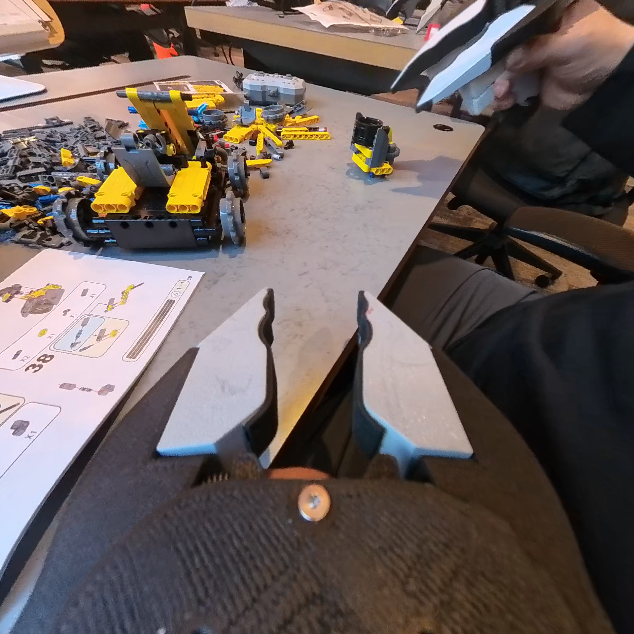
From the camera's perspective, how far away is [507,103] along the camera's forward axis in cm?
29.6

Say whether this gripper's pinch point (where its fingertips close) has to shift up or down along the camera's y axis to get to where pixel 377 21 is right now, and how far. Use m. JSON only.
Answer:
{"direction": "up", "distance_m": 0.620}

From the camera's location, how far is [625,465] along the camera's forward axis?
0.372 ft

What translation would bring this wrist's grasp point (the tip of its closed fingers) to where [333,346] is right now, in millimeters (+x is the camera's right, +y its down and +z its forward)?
(11, 34, 20)

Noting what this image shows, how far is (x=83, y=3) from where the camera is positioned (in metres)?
1.296

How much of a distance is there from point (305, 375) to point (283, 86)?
512 millimetres

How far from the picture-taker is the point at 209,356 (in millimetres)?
89

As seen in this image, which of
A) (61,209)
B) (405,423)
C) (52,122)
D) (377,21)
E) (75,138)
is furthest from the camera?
(377,21)

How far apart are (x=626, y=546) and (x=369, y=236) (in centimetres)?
23.2

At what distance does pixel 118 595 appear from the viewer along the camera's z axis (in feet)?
0.130

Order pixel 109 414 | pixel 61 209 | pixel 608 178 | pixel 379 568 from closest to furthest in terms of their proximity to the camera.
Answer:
1. pixel 379 568
2. pixel 109 414
3. pixel 61 209
4. pixel 608 178

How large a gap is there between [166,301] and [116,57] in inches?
110.08

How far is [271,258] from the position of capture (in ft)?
0.723

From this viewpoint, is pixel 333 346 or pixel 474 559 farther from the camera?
pixel 333 346

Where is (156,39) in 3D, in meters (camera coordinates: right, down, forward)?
(-1.006, -1.732, 1.661)

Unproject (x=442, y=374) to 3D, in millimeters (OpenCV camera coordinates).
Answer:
(39, 18, 83)

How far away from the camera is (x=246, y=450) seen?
2.73 inches

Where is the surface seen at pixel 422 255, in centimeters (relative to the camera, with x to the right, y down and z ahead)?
(14.8, -8.7, 37.4)

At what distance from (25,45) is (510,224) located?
72.7cm

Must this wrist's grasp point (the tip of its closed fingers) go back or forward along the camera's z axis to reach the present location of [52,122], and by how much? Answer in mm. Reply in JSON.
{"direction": "forward", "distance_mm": 196}

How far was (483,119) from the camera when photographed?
0.549 meters

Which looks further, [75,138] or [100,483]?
[75,138]

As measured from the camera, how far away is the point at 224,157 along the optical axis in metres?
0.279

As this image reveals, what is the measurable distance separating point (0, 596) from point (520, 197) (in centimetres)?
115.5

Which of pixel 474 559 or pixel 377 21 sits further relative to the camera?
pixel 377 21

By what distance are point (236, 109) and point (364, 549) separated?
578 mm

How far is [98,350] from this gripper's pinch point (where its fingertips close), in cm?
13.2
